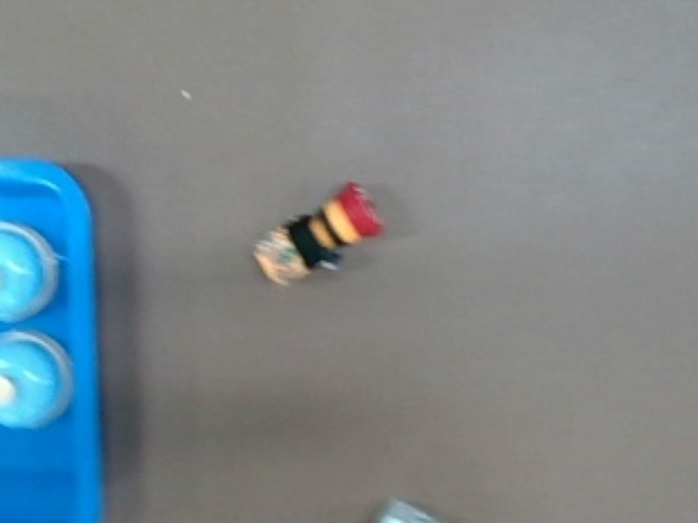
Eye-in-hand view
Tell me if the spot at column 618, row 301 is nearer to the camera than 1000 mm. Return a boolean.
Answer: true
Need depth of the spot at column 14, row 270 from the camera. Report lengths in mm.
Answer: 566 mm or so.
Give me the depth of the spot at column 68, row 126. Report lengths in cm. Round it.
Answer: The spot at column 68, row 126 sits about 59 cm away.
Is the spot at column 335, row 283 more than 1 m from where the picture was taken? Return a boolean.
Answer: false
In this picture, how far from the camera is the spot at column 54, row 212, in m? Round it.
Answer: Its depth is about 0.59 m.
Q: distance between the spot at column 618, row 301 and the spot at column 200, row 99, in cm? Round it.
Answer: They're about 30 cm apart.
